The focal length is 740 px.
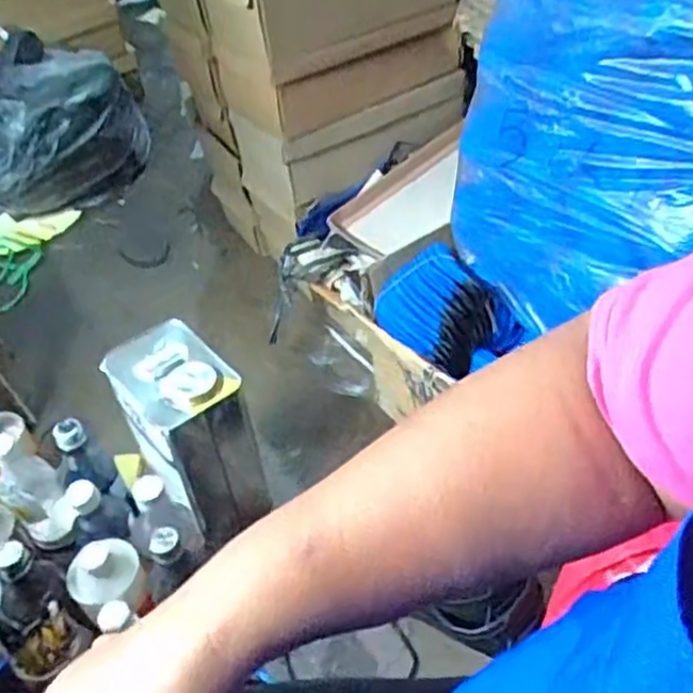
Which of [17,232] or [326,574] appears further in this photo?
[17,232]

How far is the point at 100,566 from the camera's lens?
0.750m

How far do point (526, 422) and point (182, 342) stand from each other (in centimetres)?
63.6

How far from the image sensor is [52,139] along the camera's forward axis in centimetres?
140.3

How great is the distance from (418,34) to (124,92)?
739mm

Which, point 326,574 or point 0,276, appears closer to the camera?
point 326,574

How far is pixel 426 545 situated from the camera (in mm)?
289

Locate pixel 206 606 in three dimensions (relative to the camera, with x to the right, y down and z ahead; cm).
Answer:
(-5.5, 10.3, 29.3)

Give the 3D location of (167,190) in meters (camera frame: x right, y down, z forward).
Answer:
(-0.383, -0.335, 1.590)

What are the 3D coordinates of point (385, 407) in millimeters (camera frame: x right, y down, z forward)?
(56, 87, 1058)

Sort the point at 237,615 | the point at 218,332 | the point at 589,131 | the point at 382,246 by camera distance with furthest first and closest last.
the point at 218,332, the point at 382,246, the point at 589,131, the point at 237,615

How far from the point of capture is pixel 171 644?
0.946ft

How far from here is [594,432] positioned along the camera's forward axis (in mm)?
293

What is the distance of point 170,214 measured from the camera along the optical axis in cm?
148.0

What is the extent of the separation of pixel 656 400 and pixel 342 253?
2.678ft

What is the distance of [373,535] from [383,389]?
0.742m

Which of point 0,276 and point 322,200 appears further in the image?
point 0,276

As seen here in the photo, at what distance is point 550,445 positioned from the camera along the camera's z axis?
0.948 feet

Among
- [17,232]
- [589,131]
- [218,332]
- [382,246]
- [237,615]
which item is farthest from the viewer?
[17,232]

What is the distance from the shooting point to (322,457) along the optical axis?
3.621 ft

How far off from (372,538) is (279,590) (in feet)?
0.134

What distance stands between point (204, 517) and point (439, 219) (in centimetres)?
51.1

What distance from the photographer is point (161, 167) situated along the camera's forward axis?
164.5 centimetres
